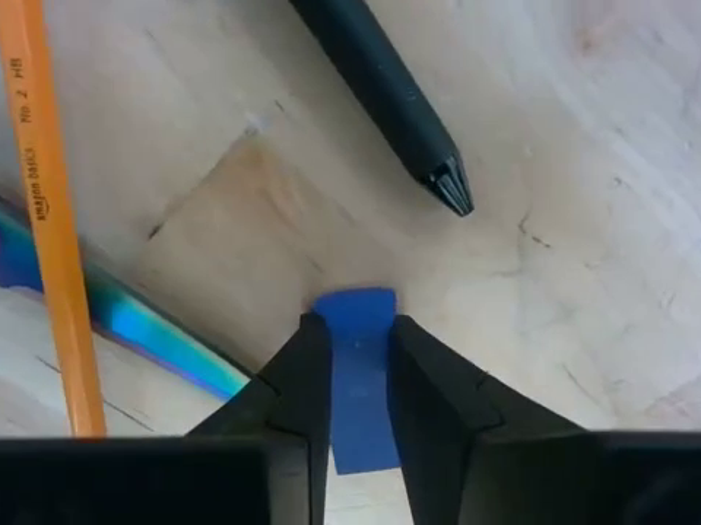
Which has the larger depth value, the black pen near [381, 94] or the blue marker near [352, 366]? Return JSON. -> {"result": "blue marker"}
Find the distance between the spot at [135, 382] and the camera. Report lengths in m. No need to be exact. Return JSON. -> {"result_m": 0.11}
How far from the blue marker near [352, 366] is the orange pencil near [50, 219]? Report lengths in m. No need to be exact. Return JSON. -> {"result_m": 0.07}
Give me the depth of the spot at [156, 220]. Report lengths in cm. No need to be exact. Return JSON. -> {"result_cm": 9}
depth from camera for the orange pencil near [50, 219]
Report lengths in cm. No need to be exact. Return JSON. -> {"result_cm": 8}
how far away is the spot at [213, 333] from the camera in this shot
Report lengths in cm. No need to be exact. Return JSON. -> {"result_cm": 10}
